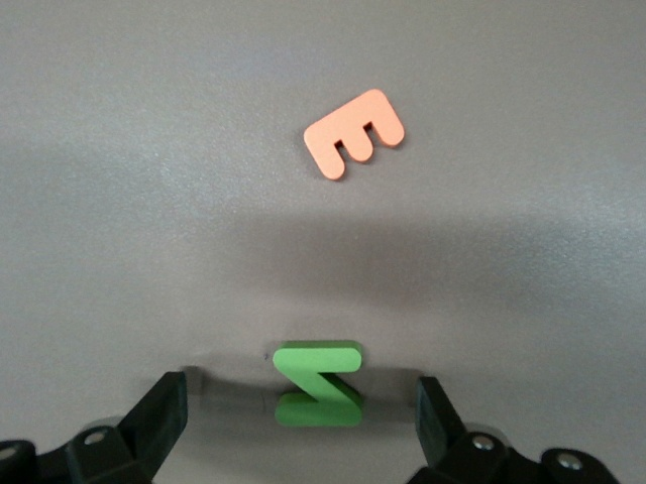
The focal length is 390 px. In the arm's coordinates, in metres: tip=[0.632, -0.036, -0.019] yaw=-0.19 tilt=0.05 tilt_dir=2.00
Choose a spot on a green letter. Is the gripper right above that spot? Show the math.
Green letter: at (328, 403)
Going straight down, the gripper lands at: (301, 394)
Offset right in the image ≈ 0.012 m
Offset up in the image ≈ 0.005 m (measured in the arm's xy plane; from this camera angle, the point appears below the landing spot)
Image right, in the arm's axes = (cos(yaw), sin(yaw)) = (cos(-0.19), sin(-0.19)) = (0.982, -0.189)
Image up, in the arm's axes = (-sin(yaw), cos(yaw)) = (0.189, 0.982)
Move = offset right × image right + offset up × image up = 0.012 × (0.982, -0.189) + 0.005 × (0.189, 0.982) = (0.013, 0.003) m
Target = tip + move = (0.632, -0.036) + (0.013, 0.003) = (0.645, -0.033) m
Length of the move = √(0.013² + 0.003²) = 0.013 m
Lined up (within 0.02 m)? 0.013 < 0.02, so yes
